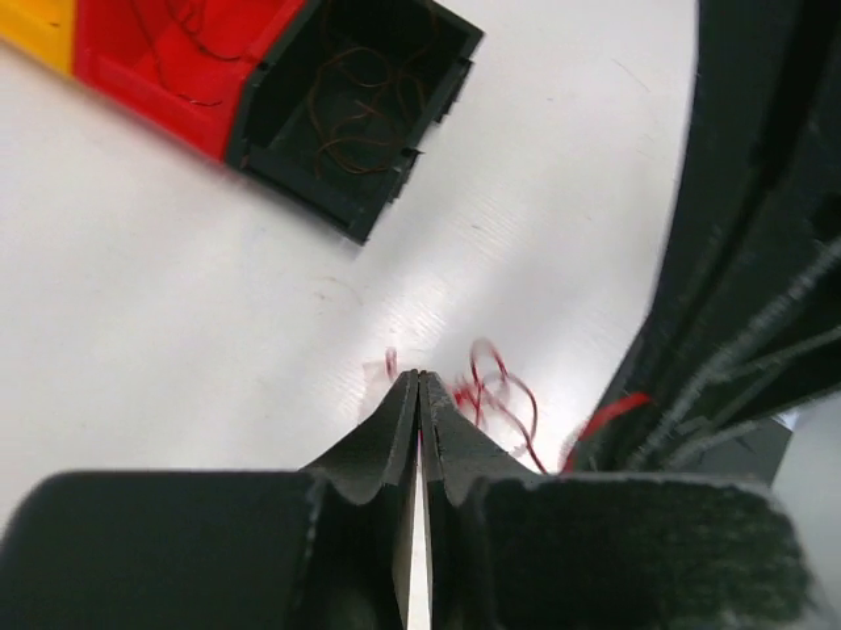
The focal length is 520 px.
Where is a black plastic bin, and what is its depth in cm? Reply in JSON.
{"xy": [339, 104], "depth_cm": 42.9}
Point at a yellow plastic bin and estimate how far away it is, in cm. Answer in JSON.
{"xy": [40, 26], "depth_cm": 35.0}
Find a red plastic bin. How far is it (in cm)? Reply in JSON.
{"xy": [176, 59], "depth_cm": 40.6}
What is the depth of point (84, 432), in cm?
34.6
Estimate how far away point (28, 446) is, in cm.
33.7
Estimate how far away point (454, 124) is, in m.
0.453
